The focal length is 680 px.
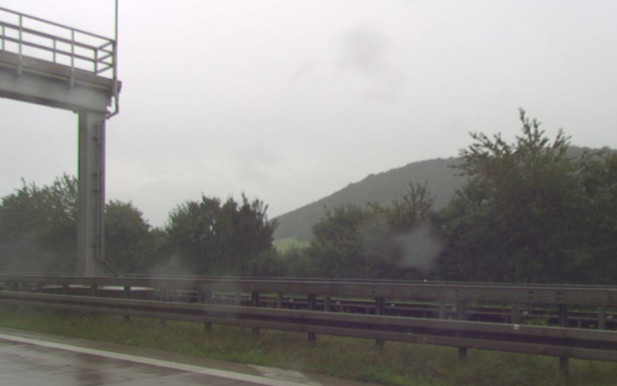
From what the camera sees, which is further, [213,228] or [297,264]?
[213,228]

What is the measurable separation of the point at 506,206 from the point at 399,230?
635 cm

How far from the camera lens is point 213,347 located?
10711 millimetres

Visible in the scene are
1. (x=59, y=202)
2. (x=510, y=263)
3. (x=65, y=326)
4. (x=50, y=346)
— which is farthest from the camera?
(x=59, y=202)

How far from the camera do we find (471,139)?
34532mm

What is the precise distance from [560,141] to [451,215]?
765 centimetres

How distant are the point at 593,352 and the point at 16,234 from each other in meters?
73.3

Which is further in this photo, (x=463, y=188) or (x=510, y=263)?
(x=463, y=188)

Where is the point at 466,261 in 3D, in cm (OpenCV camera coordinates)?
(848, 356, 3583)

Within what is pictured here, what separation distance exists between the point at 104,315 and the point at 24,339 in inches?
62.0

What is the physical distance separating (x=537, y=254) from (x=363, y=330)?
88.1 feet

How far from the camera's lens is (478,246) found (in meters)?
35.7

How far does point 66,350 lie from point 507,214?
26775 millimetres

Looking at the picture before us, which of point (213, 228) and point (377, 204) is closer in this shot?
point (377, 204)

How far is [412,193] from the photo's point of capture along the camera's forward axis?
1578 inches

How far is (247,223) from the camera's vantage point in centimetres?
4837

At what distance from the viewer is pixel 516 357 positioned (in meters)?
7.74

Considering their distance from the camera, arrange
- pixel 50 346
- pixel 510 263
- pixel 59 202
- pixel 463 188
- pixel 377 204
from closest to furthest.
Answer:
pixel 50 346
pixel 510 263
pixel 463 188
pixel 377 204
pixel 59 202

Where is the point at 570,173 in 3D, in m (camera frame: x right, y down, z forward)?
(12.37, -0.89, 31.57)

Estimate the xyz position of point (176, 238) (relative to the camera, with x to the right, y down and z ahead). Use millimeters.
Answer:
(-10451, 3583, 55068)

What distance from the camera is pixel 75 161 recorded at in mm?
17322

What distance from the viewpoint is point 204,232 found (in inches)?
2057

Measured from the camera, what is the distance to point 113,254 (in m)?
61.3
